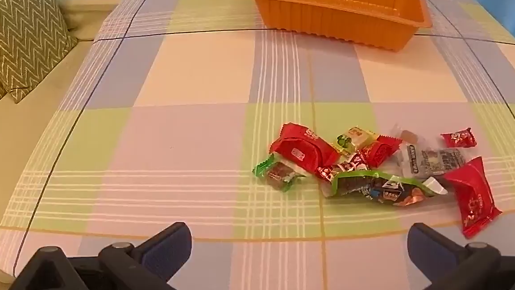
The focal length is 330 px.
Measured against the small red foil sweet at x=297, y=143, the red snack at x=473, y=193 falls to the right in the image.
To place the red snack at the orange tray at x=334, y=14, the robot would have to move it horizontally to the left in the image.
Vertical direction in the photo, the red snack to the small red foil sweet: up.
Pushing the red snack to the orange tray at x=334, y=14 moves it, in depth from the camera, farther
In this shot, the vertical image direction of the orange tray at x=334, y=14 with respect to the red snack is up.
